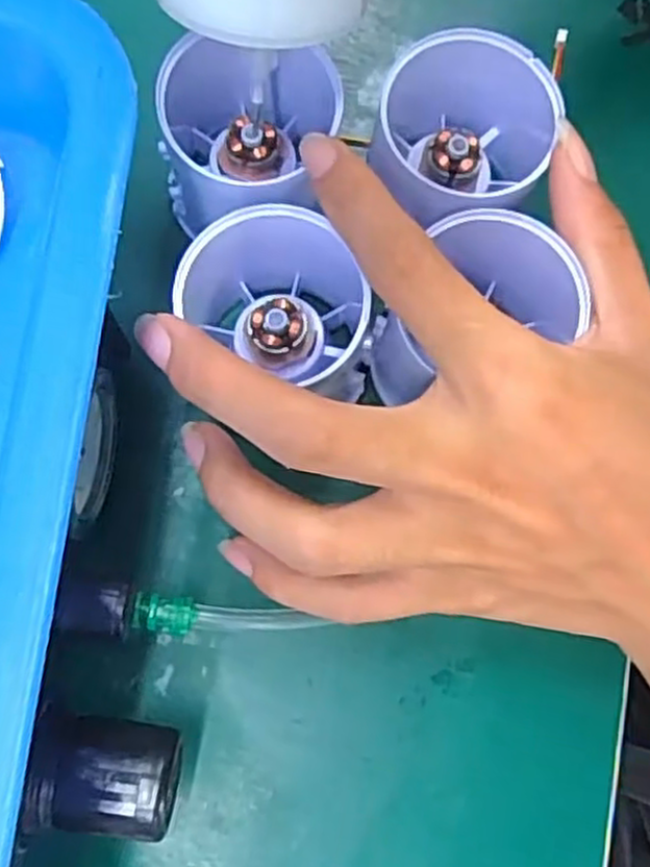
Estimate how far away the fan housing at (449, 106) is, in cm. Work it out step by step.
Opposite edges: (465, 27), (465, 210)
Physical span: about 5.5 cm
Span in pixels = 210 - 27 = 183 px
Focal length: about 790 px
Depth = focal length * physical span / span in pixels = 790 * 5.5 / 183 = 23.7 cm
